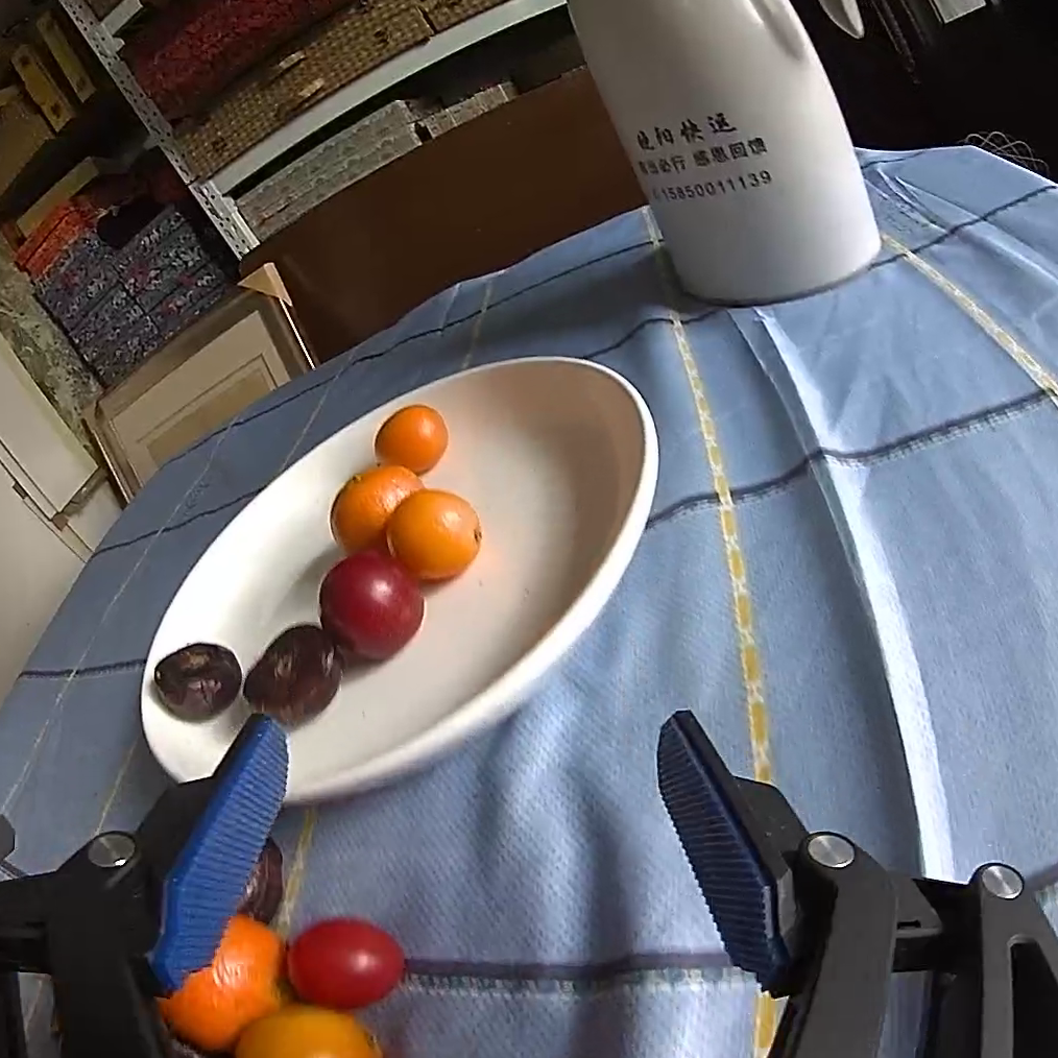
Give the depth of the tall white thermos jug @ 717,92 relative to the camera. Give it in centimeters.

I'd estimate 24.6 centimeters.

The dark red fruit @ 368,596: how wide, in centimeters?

roughly 4.0 centimeters

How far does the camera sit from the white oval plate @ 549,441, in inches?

Looks like 11.9 inches.

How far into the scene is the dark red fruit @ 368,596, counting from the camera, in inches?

9.2 inches or so.

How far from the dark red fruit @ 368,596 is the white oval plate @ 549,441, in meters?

Approximately 0.122 meters.

